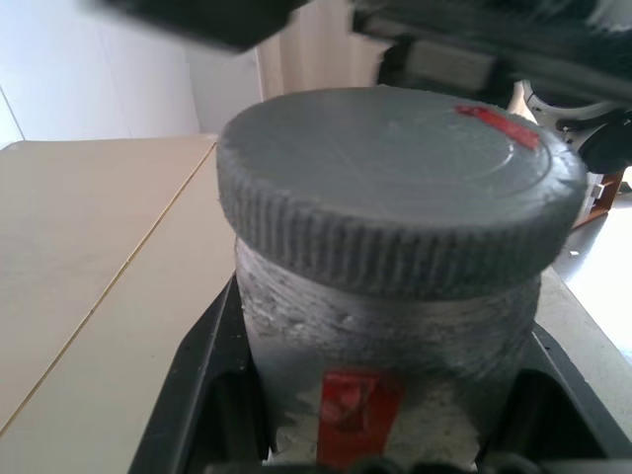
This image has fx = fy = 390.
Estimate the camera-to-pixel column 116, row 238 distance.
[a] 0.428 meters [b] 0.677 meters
[a]

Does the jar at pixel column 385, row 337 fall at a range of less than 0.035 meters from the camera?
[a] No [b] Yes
[a]

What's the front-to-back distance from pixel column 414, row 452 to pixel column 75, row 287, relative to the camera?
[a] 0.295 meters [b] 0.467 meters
[a]

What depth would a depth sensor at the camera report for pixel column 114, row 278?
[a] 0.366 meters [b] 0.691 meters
[a]

